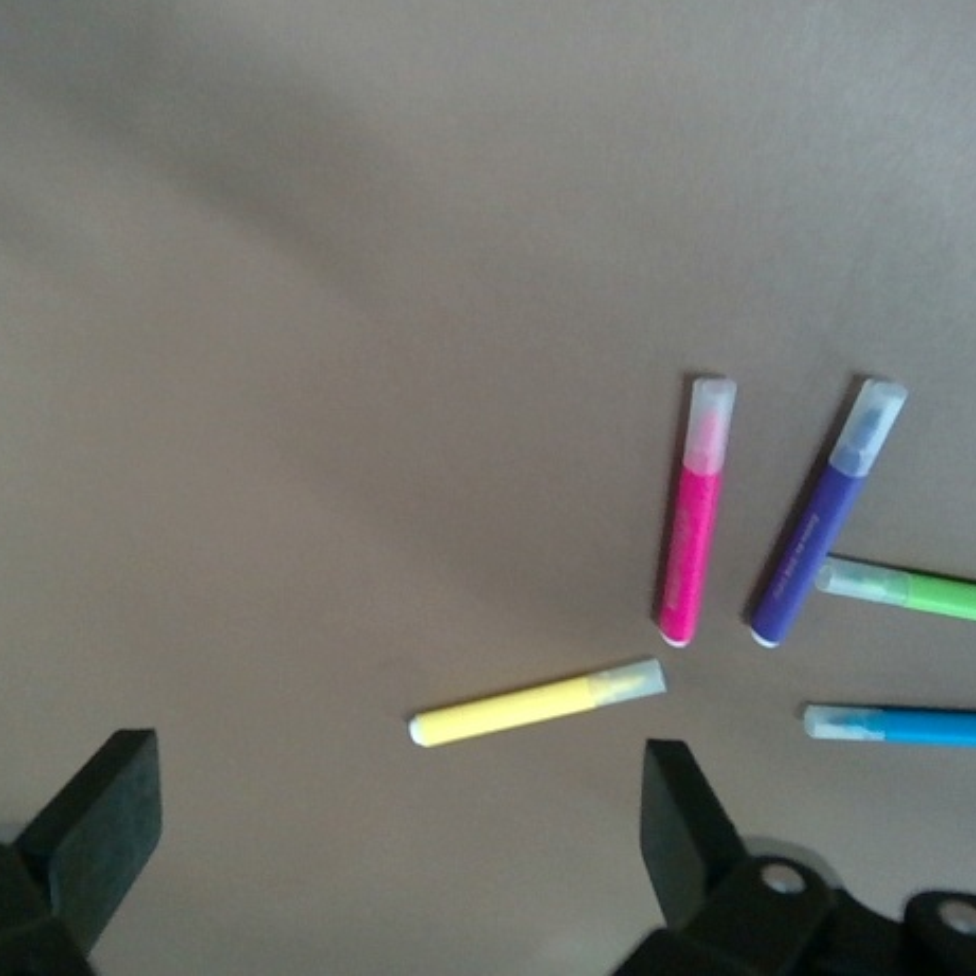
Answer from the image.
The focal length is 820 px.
Query: Trading the positions of the pink marker at column 712, row 394 and the blue marker at column 881, row 399, which of them, the blue marker at column 881, row 399 or the pink marker at column 712, row 394, moves to the left?
Result: the blue marker
Query: Counting objects from the left edge of the photo, would the blue marker at column 881, row 399 be counted before the pink marker at column 712, row 394?
Result: no
